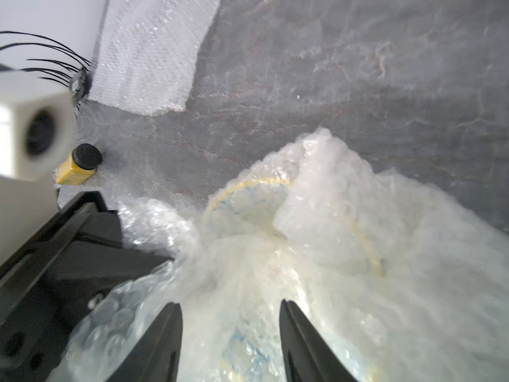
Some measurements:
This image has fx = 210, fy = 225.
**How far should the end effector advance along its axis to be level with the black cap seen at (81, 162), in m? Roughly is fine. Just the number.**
0.29

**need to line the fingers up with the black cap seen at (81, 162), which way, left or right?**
left

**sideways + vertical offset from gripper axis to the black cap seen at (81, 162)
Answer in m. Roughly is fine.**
left: 0.26, then down: 0.04

